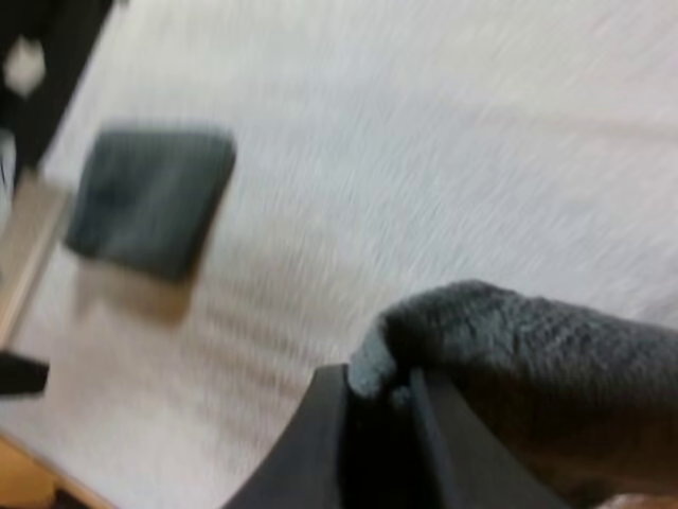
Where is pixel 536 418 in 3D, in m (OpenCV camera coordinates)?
(0.034, 0.027, 0.116)

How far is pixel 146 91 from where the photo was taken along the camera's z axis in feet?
2.233

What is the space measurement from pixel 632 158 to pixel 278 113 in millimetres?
305

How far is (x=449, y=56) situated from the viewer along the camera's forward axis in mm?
523

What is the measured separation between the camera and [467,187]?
1.580ft

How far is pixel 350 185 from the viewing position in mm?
531

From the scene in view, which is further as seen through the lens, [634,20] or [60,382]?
[60,382]

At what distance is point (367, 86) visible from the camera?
0.552 m

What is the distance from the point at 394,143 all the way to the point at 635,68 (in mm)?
180

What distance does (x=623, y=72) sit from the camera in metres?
0.453

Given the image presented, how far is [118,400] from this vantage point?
0.578 metres

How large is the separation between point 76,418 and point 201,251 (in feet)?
0.630

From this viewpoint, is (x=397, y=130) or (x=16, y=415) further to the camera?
(x=16, y=415)

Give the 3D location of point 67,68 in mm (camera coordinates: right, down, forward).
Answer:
(-434, -305, 1012)

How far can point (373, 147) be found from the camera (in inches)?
20.92

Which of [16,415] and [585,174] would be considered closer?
[585,174]

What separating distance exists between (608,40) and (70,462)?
564 millimetres
